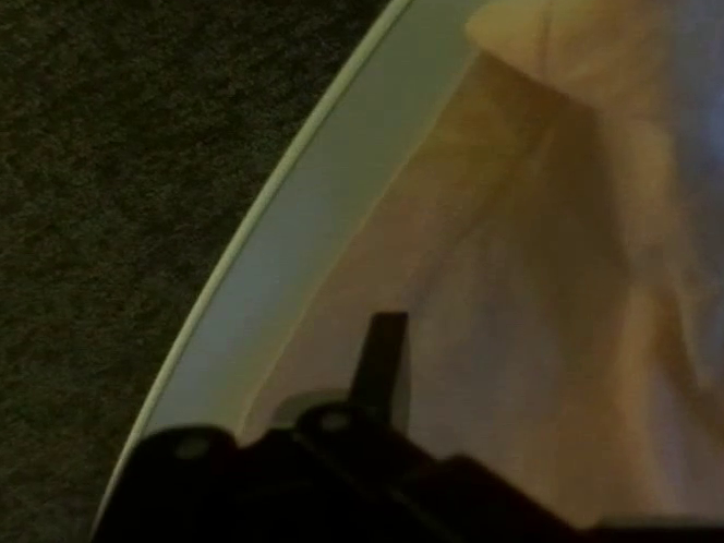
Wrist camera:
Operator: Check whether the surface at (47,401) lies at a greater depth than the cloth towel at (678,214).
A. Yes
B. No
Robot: A
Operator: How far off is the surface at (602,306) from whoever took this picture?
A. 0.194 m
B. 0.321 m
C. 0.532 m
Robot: A
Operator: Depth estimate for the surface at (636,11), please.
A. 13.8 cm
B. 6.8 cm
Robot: A
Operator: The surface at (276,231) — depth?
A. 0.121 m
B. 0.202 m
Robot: B
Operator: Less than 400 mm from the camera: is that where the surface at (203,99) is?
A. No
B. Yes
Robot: A
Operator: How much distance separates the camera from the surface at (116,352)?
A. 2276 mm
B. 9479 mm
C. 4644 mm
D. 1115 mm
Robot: D
